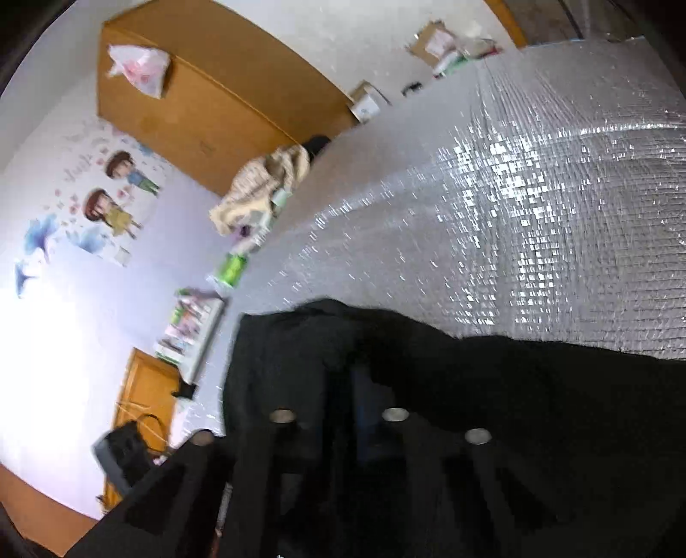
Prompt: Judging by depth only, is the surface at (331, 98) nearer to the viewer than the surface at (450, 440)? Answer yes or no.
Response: No

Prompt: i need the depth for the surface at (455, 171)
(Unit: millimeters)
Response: Approx. 201 mm

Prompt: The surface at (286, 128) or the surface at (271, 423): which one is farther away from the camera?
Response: The surface at (286, 128)

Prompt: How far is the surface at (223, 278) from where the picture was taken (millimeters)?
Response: Approx. 1026 mm

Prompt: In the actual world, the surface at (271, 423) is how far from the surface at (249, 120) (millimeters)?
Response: Approx. 1178 mm

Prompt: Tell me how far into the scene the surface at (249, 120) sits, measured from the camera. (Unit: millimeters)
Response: Approx. 889 mm

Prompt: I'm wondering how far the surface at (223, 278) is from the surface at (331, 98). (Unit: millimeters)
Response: Approx. 1055 mm

